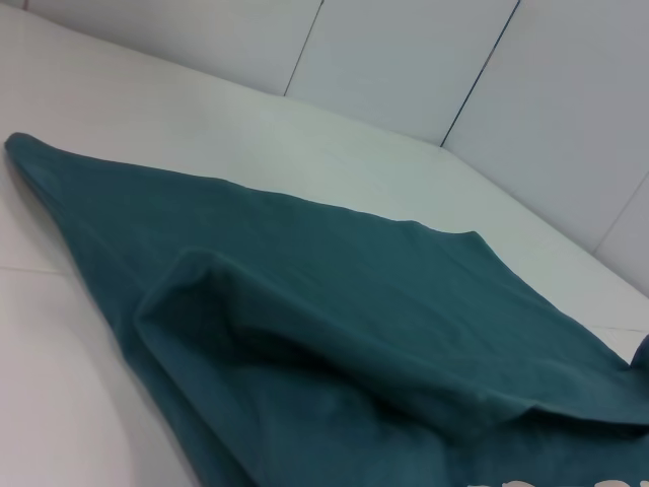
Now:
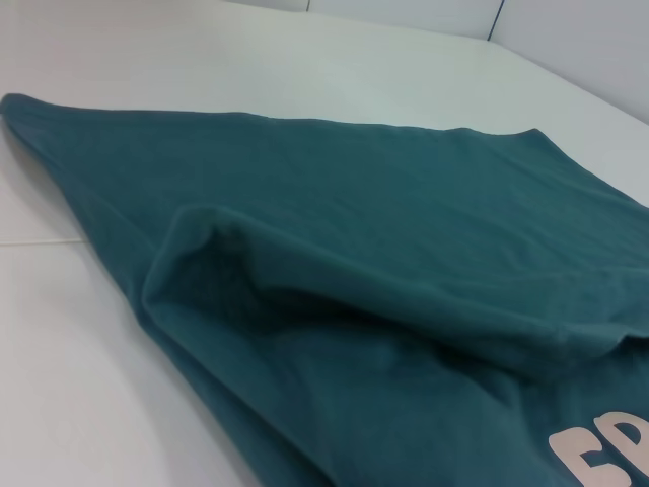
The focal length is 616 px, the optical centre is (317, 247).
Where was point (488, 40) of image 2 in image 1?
[440, 146]
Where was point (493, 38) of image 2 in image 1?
[445, 145]
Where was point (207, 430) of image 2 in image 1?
[174, 449]
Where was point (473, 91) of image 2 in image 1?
[424, 190]
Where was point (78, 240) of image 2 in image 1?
[71, 272]
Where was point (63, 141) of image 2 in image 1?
[61, 182]
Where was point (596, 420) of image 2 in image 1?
[504, 484]
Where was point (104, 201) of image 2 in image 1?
[96, 240]
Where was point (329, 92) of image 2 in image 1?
[298, 172]
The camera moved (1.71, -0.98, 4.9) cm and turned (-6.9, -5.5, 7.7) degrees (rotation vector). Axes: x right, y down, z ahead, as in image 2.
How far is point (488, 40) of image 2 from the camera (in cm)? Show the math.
Match in image 1: (440, 146)
Lens distortion: small
Corrected for the turn = (440, 146) rotated by (6.9, 5.5, -7.7) degrees = (487, 44)
Shift in y = 44 - 40 = 4 px, too small to triangulate
Depth by eye ~ 112.7 cm
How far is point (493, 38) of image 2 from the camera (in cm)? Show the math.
Match in image 1: (445, 145)
Lens distortion: small
Corrected for the turn = (445, 145) rotated by (6.9, 5.5, -7.7) degrees = (492, 42)
Shift in y = 42 - 38 = 4 px, too small to triangulate
Depth by eye ~ 112.1 cm
